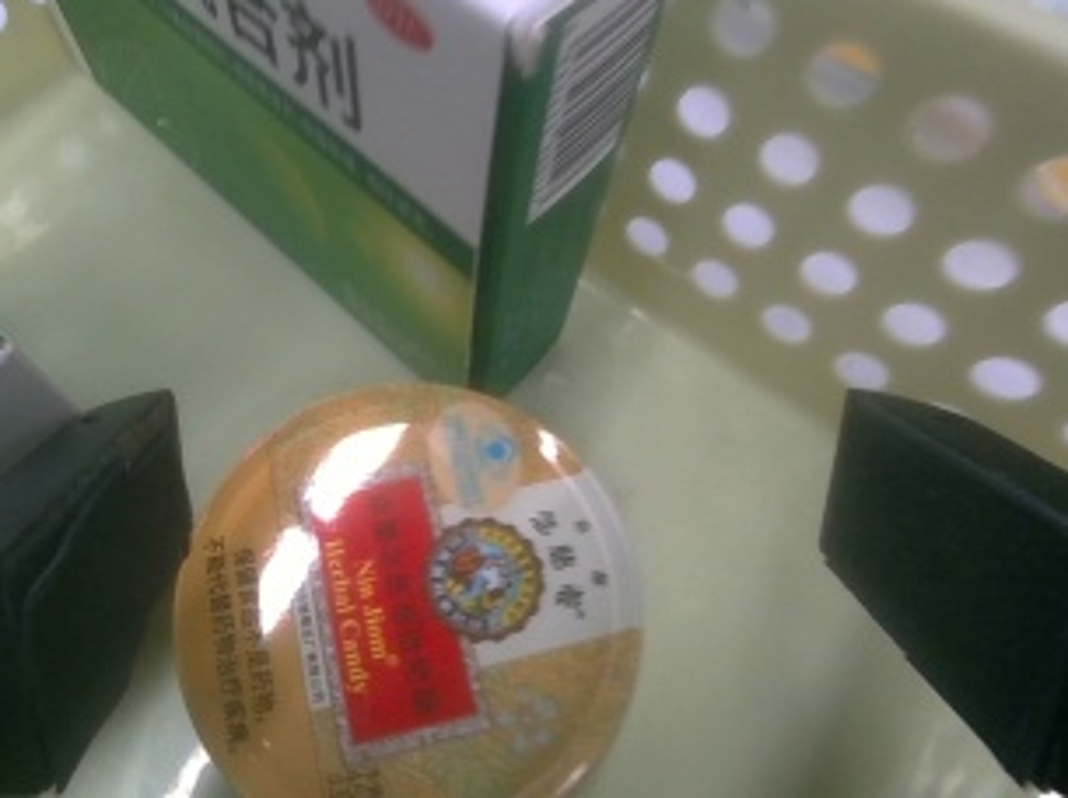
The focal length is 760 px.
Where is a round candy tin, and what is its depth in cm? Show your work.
Position in the image: (407, 621)
Opposite edges: (180, 591), (639, 591)
Apparent span = 639 − 180 = 459 px
Actual span ≈ 6.9 cm
Distance = focal length × actual span / apparent span = 760 × 6.9 / 459 = 11.4 cm
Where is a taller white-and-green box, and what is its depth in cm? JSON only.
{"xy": [386, 96], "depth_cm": 9.3}
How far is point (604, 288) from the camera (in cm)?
16.3
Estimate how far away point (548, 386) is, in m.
0.154
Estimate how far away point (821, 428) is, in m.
0.149
